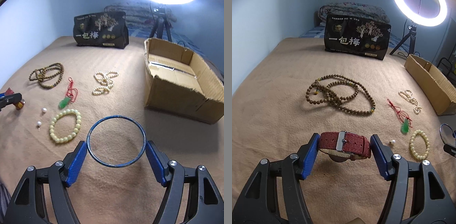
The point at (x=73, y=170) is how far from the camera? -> Around 0.072 m.
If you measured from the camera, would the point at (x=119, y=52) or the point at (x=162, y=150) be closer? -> The point at (x=162, y=150).
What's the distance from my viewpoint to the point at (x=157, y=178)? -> Around 0.068 m.
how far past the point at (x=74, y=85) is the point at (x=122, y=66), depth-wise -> Around 0.036 m.
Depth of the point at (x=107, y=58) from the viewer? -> Around 0.289 m.
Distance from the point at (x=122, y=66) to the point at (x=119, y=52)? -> Around 0.103 m.
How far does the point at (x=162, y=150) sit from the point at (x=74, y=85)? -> Around 0.210 m.
